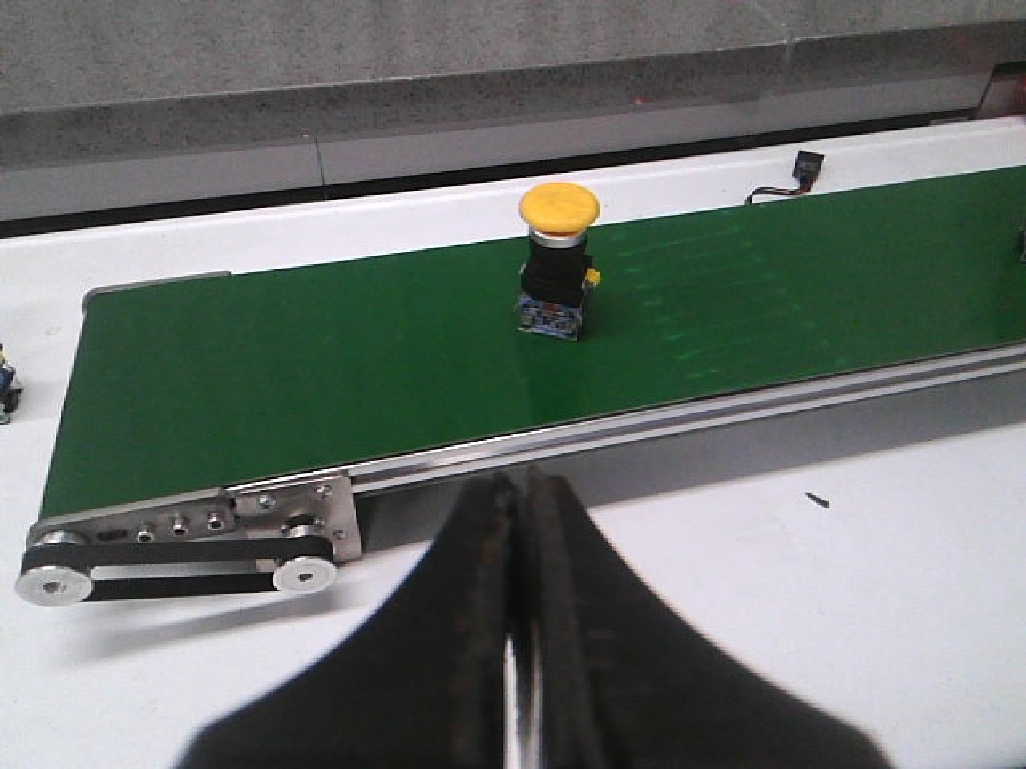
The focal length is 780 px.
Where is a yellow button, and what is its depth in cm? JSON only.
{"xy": [557, 207], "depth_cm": 35.8}
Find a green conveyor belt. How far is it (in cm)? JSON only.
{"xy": [241, 377], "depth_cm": 38.9}
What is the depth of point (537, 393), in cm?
38.1
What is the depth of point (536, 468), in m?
0.436
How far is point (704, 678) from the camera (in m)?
0.068
